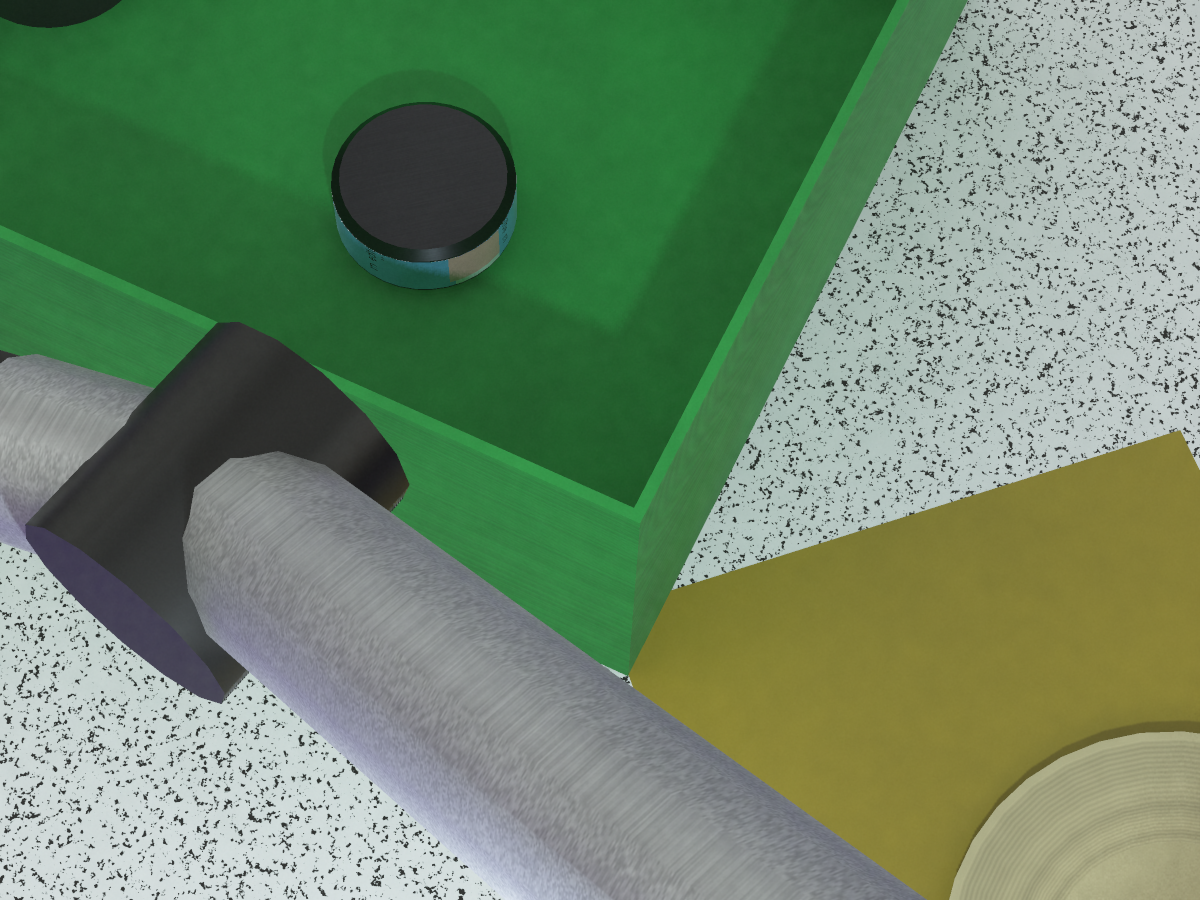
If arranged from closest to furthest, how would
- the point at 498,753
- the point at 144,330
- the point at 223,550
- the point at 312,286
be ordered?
the point at 498,753 → the point at 223,550 → the point at 144,330 → the point at 312,286

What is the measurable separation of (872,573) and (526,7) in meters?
0.335

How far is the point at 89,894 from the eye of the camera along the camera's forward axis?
102.6 cm

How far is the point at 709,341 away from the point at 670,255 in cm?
4.8

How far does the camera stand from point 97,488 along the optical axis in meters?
0.605

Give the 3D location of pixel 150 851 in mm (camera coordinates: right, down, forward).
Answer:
(-188, 168, 1034)

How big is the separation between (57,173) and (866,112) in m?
0.391

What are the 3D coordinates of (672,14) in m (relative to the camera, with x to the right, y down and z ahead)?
(0.036, -0.213, 1.210)

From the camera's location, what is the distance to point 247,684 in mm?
1065

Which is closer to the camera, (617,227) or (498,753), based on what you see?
(498,753)

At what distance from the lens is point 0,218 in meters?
1.156

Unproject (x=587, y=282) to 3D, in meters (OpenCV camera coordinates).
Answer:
(-0.006, -0.078, 1.147)

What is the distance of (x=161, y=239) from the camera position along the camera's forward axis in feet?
3.781

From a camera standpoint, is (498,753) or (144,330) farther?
(144,330)

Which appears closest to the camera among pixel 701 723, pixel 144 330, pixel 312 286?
pixel 144 330

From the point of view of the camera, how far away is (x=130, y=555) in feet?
1.947

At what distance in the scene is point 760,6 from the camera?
47.73 inches

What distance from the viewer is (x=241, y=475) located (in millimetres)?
598

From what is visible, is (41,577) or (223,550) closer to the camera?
(223,550)

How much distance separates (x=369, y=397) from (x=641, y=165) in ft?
0.938

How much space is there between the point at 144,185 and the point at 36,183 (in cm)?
5.1

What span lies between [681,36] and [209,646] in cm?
66.7

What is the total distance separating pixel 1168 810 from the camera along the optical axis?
3.408ft
